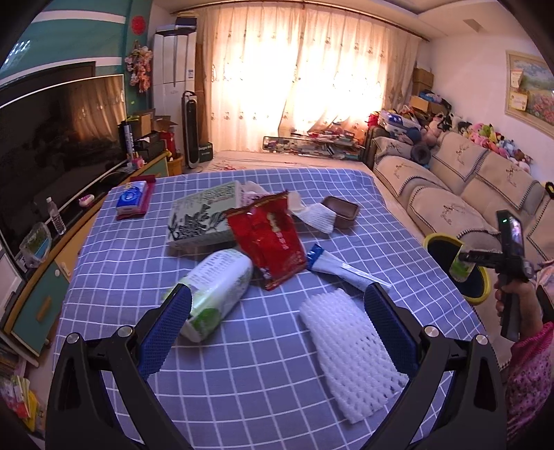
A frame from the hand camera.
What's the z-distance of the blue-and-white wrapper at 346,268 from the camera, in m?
About 0.257 metres from the camera.
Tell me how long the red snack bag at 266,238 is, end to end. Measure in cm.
10.8 centimetres end to end.
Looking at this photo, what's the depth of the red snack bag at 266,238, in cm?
The depth is 25.3 centimetres.
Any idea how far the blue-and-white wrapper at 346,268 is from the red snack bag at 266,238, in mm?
I get 108 millimetres.
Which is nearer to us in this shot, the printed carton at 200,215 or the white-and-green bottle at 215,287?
Pretty sure it's the white-and-green bottle.
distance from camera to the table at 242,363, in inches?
Maybe 7.1 inches.
